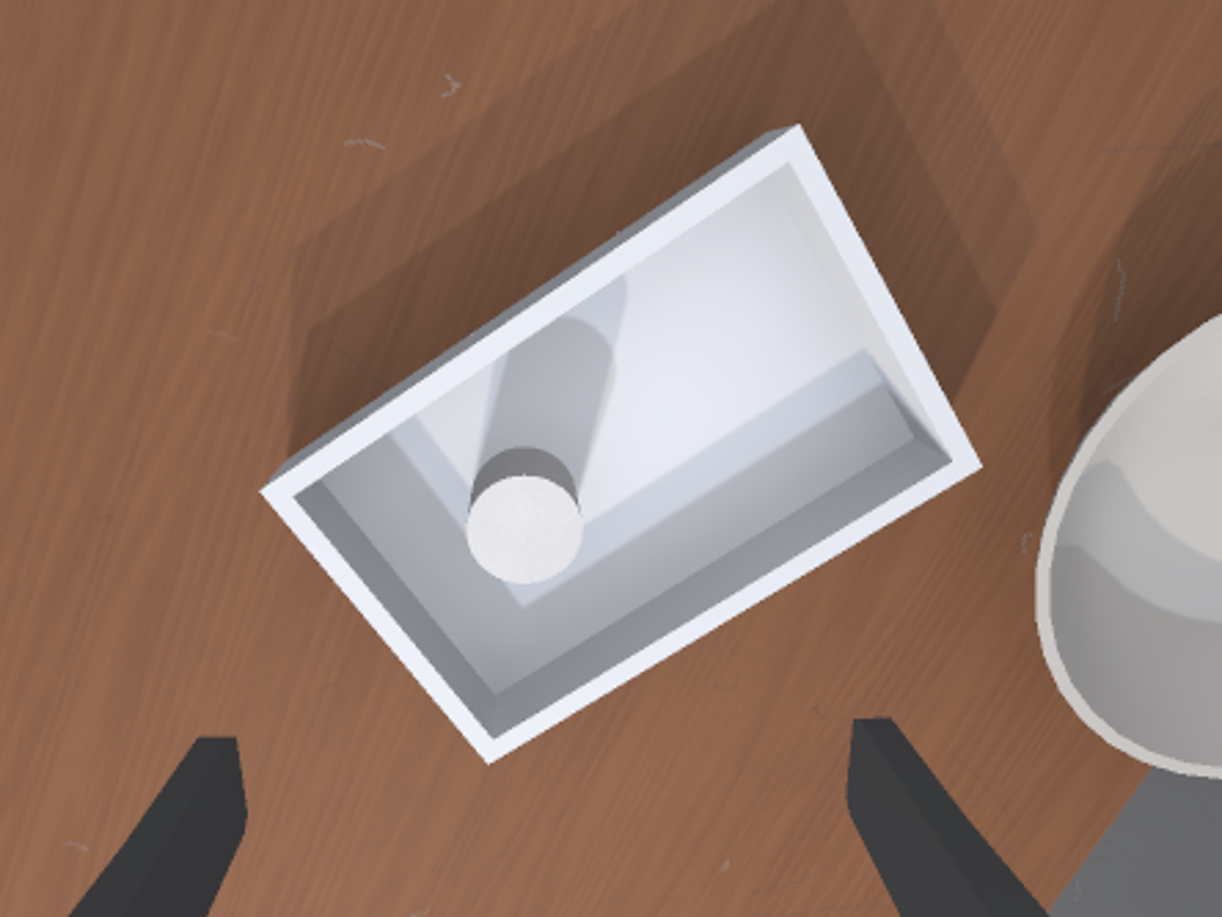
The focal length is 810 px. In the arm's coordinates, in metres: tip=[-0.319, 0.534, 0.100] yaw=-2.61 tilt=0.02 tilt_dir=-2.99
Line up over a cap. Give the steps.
Cap: at (524, 516)
Spot straight below the gripper: (533, 504)
Error right in the picture ~ -0.002 m
Error up in the picture ~ -0.003 m
Picture right, in the arm's axes = (cos(yaw), sin(yaw)) = (cos(-2.61), sin(-2.61)) = (-0.862, -0.507)
Picture up, in the arm's axes = (-sin(yaw), cos(yaw)) = (0.507, -0.862)
Move = error right * picture right + error up * picture up = -0.002 * (-0.862, -0.507) + (-0.003) * (0.507, -0.862) = (0.000, 0.004) m
Goal = tip + move = (-0.319, 0.534) + (0.000, 0.004) = (-0.319, 0.538) m
Length of the move = sqrt(0.000**2 + 0.004**2) = 0.004 m
Lined up already (within 0.02 m)? 0.004 < 0.02, so yes
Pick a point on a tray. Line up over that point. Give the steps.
Tray: at (664, 439)
Spot straight below the gripper: (533, 504)
Error right in the picture ~ 0.030 m
Error up in the picture ~ 0.007 m
Picture right, in the arm's axes = (cos(yaw), sin(yaw)) = (cos(-2.61), sin(-2.61)) = (-0.862, -0.507)
Picture up, in the arm's axes = (-sin(yaw), cos(yaw)) = (0.507, -0.862)
Move = error right * picture right + error up * picture up = 0.030 * (-0.862, -0.507) + 0.007 * (0.507, -0.862) = (-0.022, -0.021) m
Goal = tip + move = (-0.319, 0.534) + (-0.022, -0.021) = (-0.341, 0.513) m
Length of the move = sqrt((-0.022)**2 + (-0.021)**2) = 0.030 m
Lined up already (within 0.02 m)? 0.030 >= 0.02, so no
